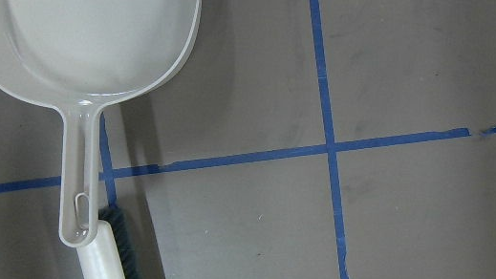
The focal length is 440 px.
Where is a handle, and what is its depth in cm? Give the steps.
Location: (80, 121)
Endpoints: (79, 247), (80, 108)
Size in the image = sqrt((80 - 79)^2 + (247 - 108)^2) = 139 px
Actual size: about 12.7 cm
Depth = focal length * actual size / size in the image = 440 * 12.7 / 139 = 40.2 cm
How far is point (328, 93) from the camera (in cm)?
48.1
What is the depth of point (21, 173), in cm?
48.2
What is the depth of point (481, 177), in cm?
49.3
